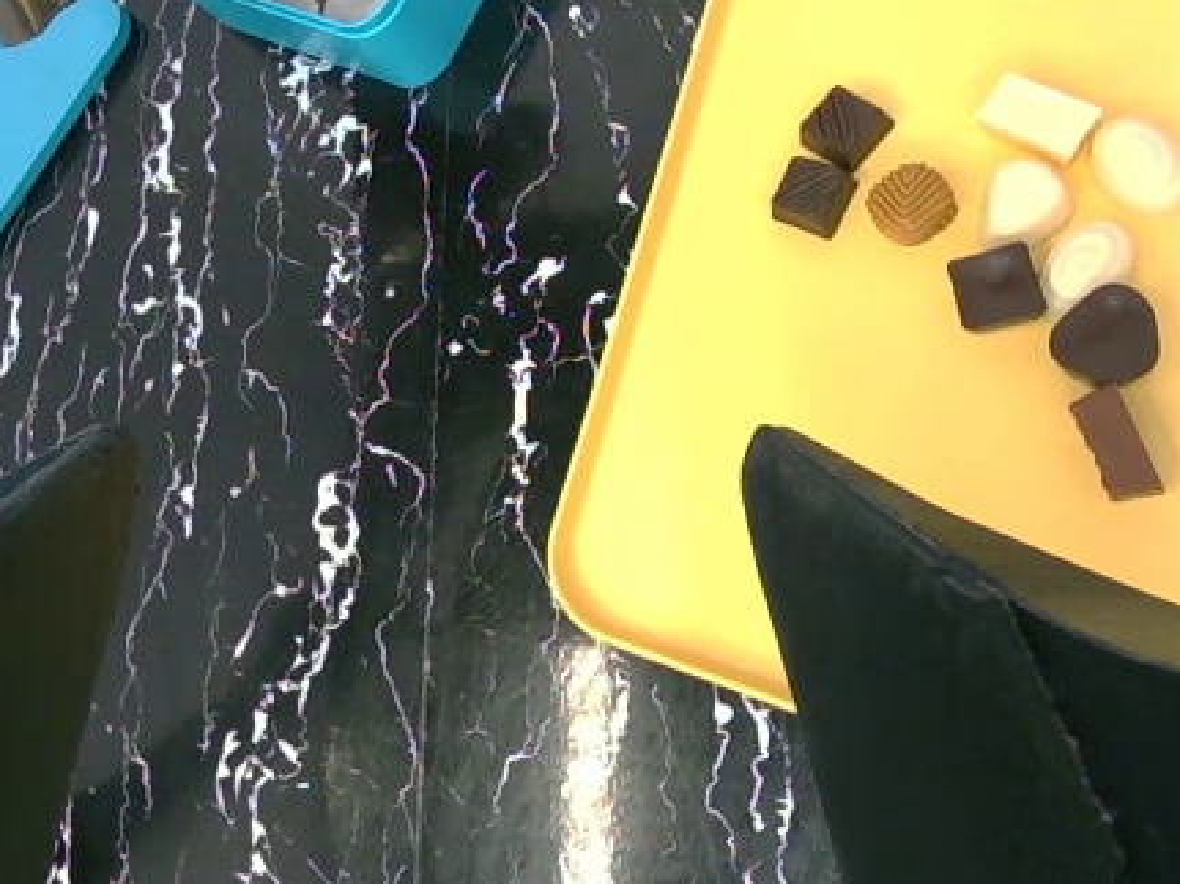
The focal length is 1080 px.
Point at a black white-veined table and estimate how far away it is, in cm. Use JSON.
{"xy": [302, 414], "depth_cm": 52.7}
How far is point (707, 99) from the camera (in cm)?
46.6
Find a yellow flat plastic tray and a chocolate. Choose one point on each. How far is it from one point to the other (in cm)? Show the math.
Yellow flat plastic tray: pixel (795, 346), depth ≈ 41.8 cm
Chocolate: pixel (997, 283), depth ≈ 37.3 cm
Gap across the image ≈ 6.2 cm
Depth gap = 41.8 - 37.3 = 4.5 cm
Distance = √(gap across the image² + depth gap²) = √(6.2² + 4.5²) = 7.7 cm
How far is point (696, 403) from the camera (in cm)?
43.0
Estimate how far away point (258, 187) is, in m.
0.59
